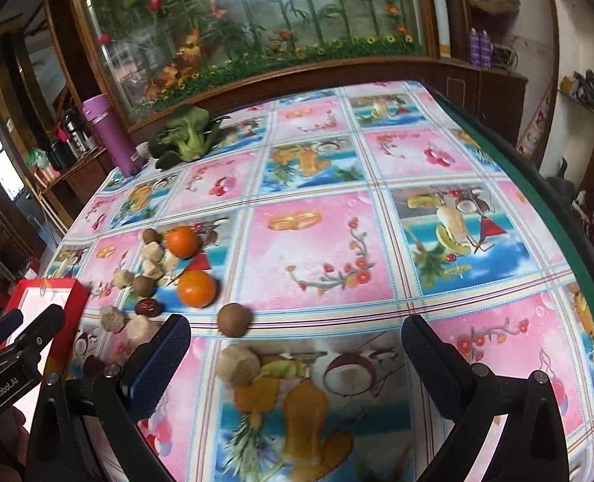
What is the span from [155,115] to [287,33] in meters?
0.821

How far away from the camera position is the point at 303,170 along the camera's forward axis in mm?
307

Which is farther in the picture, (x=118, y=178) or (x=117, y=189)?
(x=118, y=178)

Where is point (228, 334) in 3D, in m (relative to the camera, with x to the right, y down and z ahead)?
(-0.048, 0.066, 0.165)

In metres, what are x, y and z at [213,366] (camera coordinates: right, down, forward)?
(-0.062, 0.092, 0.162)

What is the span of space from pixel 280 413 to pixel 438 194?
0.244m

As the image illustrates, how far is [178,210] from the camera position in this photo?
0.314 metres

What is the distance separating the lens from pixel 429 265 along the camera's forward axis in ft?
0.594

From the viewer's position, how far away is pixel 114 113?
393mm

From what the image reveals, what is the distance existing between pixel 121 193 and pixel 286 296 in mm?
455

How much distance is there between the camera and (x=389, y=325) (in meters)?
0.158

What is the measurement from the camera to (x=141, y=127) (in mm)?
1135

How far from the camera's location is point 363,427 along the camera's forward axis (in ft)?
0.378

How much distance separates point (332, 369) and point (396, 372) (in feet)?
0.136

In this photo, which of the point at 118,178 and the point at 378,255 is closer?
the point at 378,255

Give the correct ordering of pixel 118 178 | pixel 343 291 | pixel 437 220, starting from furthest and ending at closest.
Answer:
pixel 118 178 → pixel 437 220 → pixel 343 291

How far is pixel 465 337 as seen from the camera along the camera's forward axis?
13.5cm

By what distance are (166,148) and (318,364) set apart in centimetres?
42.2

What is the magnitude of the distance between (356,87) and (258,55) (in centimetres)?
87.8

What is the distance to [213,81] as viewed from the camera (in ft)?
3.501

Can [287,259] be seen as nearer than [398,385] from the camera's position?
No

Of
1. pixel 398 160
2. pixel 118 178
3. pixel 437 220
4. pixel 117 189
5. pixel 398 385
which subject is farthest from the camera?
pixel 118 178

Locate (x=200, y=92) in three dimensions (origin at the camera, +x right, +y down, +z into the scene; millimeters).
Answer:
(-500, -776, 1081)
